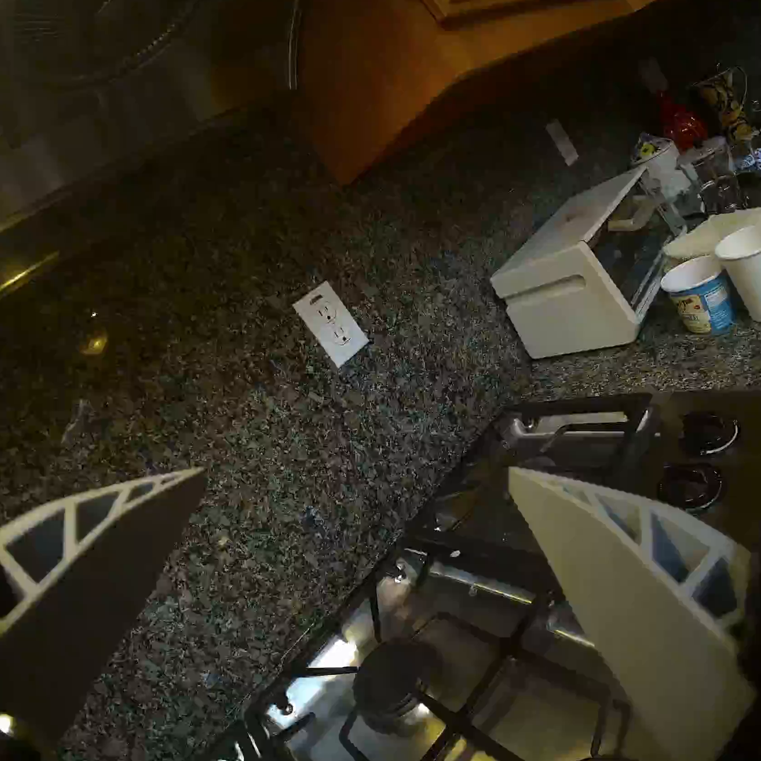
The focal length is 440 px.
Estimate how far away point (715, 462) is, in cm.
38.8
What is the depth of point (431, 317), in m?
0.74
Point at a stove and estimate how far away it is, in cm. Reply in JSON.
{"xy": [474, 697], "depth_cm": 33.8}
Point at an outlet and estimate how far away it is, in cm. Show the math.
Location: (329, 323)
Edges: (308, 292), (354, 355)
Apparent span = √((354 − 308)² + (355 − 292)²) = 78 px
True span ≈ 11.4 cm
Depth = focal length × true span / apparent span = 440 × 11.4 / 78 = 64.3 cm
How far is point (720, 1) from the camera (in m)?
0.99
